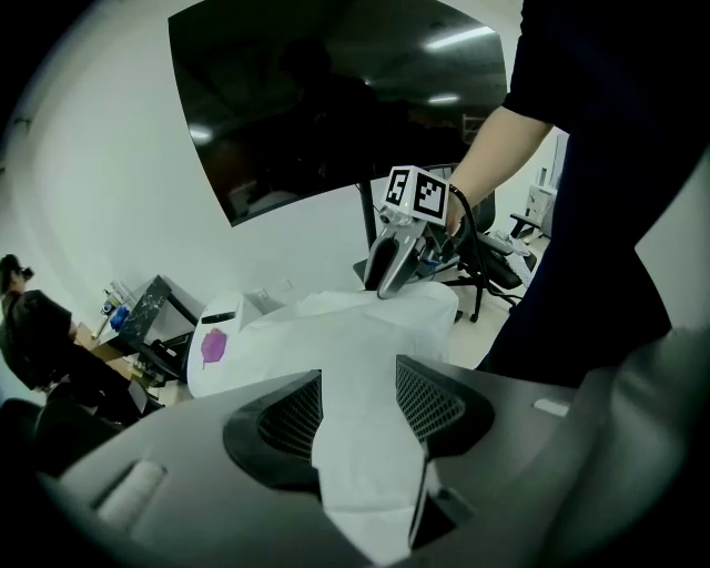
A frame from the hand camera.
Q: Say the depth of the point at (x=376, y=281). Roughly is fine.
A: Depth: 28cm.
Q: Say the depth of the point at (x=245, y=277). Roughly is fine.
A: Depth: 97cm.
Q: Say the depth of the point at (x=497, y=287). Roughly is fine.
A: Depth: 113cm.
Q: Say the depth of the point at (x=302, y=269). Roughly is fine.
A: Depth: 108cm.
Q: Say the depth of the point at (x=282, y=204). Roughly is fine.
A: Depth: 43cm.
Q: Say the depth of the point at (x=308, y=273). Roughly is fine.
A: Depth: 111cm.
